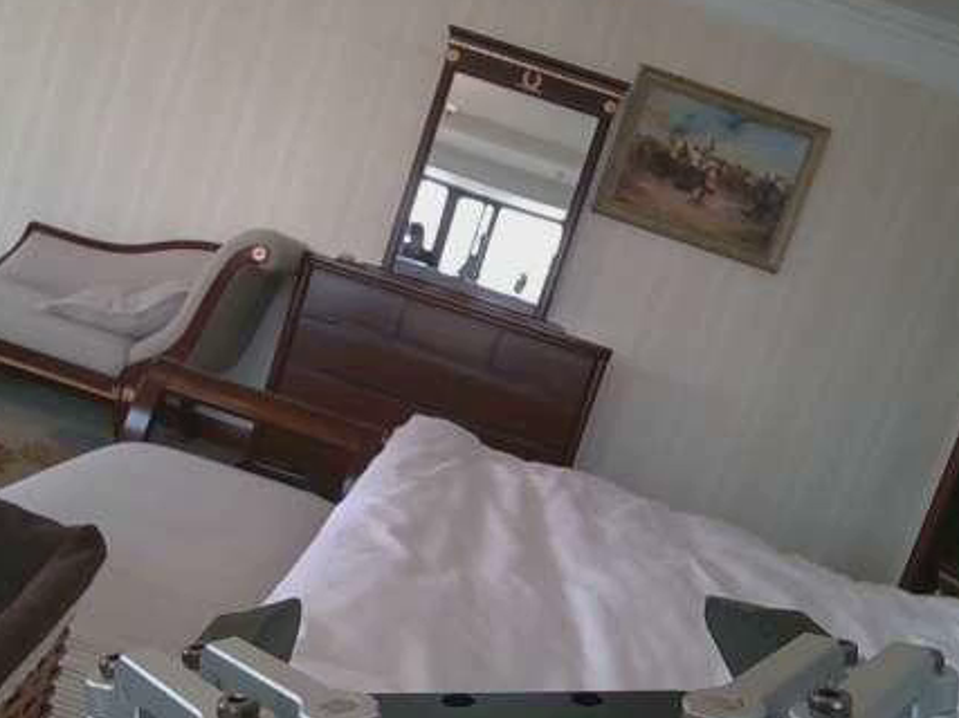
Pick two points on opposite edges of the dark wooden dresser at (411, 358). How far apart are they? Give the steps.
Real size ≈ 111.1 cm
Edges: (289, 318), (588, 416)
Apparent size = √((588 - 289)² + (416 - 318)²) = 315 px
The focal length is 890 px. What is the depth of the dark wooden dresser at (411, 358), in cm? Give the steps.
Depth = focal length · real size / apparent size = 890 · 111.1 / 315 = 313.9 cm
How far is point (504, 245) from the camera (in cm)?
354.1
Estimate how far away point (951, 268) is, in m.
3.555
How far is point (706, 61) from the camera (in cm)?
347.0
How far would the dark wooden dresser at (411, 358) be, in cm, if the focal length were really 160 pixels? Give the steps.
Depth = focal length · real size / apparent size = 160 · 111.1 / 315 = 56.4 cm
